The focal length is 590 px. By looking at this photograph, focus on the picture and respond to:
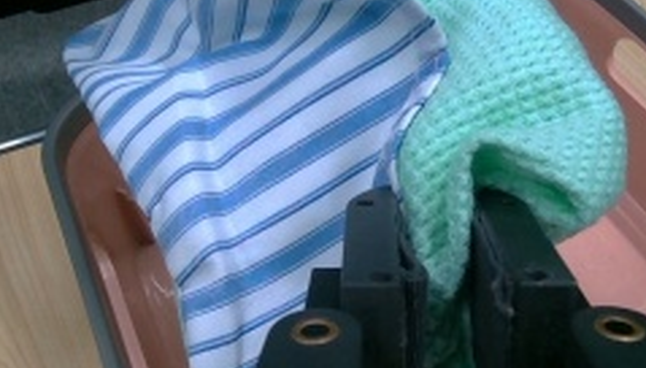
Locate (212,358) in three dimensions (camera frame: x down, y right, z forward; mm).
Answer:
(30, -19, 104)

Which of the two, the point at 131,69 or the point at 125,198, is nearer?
the point at 131,69

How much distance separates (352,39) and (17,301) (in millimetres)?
241

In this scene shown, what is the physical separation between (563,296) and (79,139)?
0.21 metres

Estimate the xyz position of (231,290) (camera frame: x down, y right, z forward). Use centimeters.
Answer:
(1.9, -1.6, 10.5)

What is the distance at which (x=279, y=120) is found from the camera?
0.12 metres

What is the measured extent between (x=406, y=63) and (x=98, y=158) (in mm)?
182

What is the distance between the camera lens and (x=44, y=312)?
0.28m

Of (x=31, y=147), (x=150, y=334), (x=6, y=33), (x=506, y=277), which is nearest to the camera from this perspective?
(x=506, y=277)

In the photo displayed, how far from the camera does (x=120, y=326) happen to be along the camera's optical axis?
0.621 ft

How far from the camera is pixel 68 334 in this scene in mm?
275

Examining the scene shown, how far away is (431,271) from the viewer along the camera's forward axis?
8.7cm

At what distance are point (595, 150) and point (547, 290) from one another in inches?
1.28

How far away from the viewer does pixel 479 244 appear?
83mm

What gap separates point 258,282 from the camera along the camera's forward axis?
104mm

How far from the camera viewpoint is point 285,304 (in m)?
0.10

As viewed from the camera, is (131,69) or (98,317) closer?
(131,69)

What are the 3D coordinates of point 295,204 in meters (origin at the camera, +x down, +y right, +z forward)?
(0.004, -0.005, 0.109)

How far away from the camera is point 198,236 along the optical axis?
112mm

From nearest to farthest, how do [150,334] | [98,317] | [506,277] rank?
[506,277] → [98,317] → [150,334]

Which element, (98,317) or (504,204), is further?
(98,317)

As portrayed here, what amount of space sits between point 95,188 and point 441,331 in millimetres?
201
